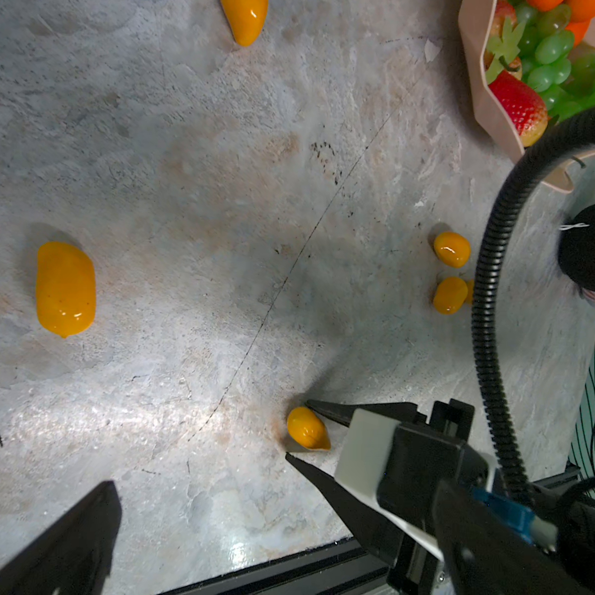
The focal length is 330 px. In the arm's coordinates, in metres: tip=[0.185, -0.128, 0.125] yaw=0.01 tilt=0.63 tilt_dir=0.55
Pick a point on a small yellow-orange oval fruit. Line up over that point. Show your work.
Small yellow-orange oval fruit: pixel (65, 292)
Where the gripper would land: (169, 367)
Gap right in the picture ≈ -0.048 m
Gap up in the picture ≈ 0.047 m
Picture right, in the arm's axes = (cos(yaw), sin(yaw)) = (cos(0.01), sin(0.01)) = (1.000, 0.010)
Picture up, in the arm's axes = (-sin(yaw), cos(yaw)) = (-0.010, 1.000)
Move = gap right * picture right + gap up * picture up = -0.048 * (1.000, 0.010) + 0.047 * (-0.010, 1.000) = (-0.048, 0.047) m
Target = tip + move = (0.185, -0.128) + (-0.048, 0.047) = (0.137, -0.081) m
Distance to move = sqrt((-0.048)^2 + 0.047^2) = 0.067 m
Lined up before moving (within 0.02 m)? 0.067 >= 0.02, so no
